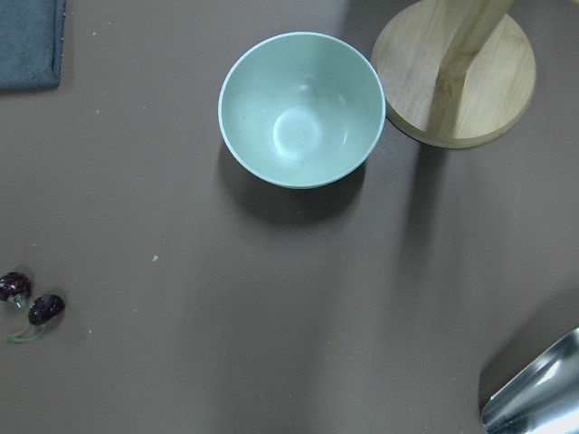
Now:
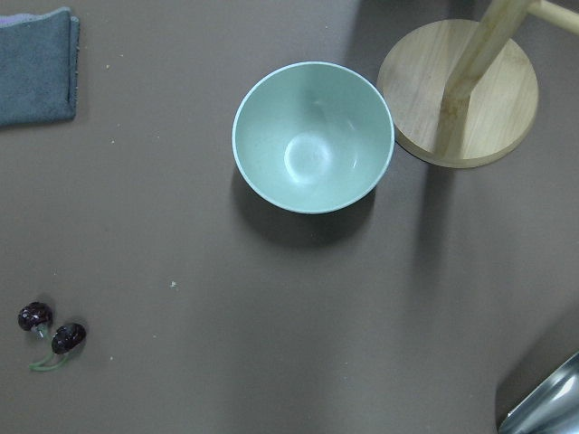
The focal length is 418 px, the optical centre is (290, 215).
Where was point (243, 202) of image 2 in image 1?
[229, 175]
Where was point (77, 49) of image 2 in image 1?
[63, 15]
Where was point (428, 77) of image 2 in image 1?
[423, 53]
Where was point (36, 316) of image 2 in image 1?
[13, 286]
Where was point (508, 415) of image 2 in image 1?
[491, 398]
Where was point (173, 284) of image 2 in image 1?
[155, 258]
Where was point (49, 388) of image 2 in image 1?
[25, 360]
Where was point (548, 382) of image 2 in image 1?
[533, 366]
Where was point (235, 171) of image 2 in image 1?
[222, 143]
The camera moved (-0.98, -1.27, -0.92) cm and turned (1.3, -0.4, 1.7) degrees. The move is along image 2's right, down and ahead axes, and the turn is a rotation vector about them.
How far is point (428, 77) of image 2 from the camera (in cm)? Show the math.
In image 1: (423, 53)
Lens distortion: small
Without the rotation = (423, 53) rotated by (-1.3, 0.4, -1.7) degrees = (420, 60)
Shift in y = 60 − 77 = -17 px
Pixels from centre = 60 − 215 = -155 px
Depth = (focal length × move down − pixels from centre × move ahead) ÷ shift = (418 × (-1.27) − (-155) × (-0.92)) ÷ (-17) = (-530.86 − 142.6) ÷ (-17) = -673.46 ÷ (-17) = 39.6 cm
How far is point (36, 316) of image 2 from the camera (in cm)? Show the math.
In image 1: (13, 286)
Lens distortion: small
Without the rotation = (13, 286) rotated by (-1.3, 0.4, -1.7) degrees = (18, 304)
Shift in x = 18 − 36 = -18 px
Pixels from centre = 18 − 290 = -272 px
Depth = (focal length × move right − pixels from centre × move ahead) ÷ shift = (418 × (-0.98) − (-272) × (-0.92)) ÷ (-18) = (-409.64 − 250.24) ÷ (-18) = -659.88 ÷ (-18) = 36.7 cm
